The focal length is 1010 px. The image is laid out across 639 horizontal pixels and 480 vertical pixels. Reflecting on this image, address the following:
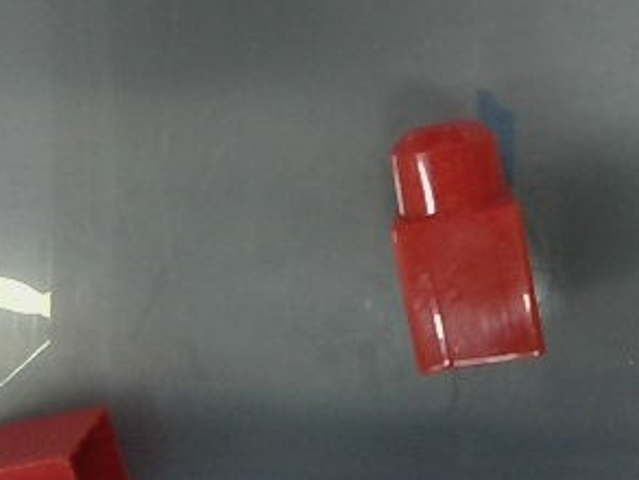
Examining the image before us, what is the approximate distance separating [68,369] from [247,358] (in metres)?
0.05

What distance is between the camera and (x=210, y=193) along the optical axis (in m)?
0.28

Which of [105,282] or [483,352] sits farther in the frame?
[105,282]

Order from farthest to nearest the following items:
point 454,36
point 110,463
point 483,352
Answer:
point 110,463, point 454,36, point 483,352

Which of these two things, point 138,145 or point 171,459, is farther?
point 171,459

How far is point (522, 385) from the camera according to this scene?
28.0 centimetres

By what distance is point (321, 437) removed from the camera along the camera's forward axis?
0.952 ft

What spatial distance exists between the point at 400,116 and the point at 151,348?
9.4 cm

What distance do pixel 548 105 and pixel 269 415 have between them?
0.379 ft

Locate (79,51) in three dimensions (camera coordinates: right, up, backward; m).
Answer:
(-0.064, 0.050, -0.272)

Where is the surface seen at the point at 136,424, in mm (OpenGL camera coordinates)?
(-51, -51, -295)

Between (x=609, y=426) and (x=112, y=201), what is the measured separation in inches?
5.90

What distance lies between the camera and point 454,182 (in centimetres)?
23.8

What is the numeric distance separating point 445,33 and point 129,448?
0.14m

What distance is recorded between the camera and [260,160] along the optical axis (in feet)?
0.90

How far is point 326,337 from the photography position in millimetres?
283

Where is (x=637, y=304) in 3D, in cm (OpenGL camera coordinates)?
(8.7, -1.8, -27.1)

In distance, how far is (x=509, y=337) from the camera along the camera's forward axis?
0.24m

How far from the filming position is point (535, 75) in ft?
0.85

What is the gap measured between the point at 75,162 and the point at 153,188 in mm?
22

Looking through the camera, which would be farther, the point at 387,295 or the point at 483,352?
the point at 387,295

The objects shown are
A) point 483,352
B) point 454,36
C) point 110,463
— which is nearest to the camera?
point 483,352

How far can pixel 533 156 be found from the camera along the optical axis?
0.868 ft
